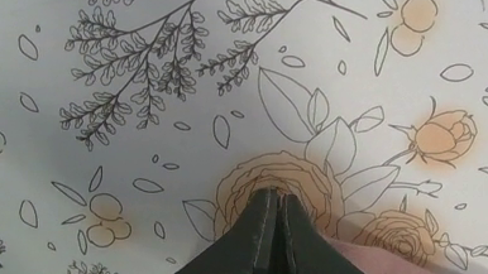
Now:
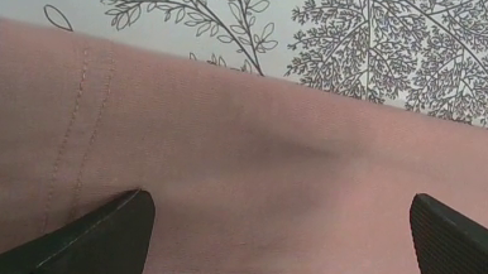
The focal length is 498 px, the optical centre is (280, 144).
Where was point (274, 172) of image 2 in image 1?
out of view
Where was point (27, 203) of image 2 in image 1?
out of view
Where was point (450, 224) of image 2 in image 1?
on the gripper
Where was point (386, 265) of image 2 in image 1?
out of view
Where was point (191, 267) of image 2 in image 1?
out of view
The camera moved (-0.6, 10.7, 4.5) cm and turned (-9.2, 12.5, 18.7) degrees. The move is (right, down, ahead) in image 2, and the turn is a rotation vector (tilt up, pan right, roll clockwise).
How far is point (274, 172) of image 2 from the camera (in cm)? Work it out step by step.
Same point in image 1: out of view, so can't triangulate
Depth by eye: about 16.5 cm
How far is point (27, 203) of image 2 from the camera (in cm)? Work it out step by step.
Same point in image 1: out of view, so can't triangulate
Depth by eye: about 13.6 cm
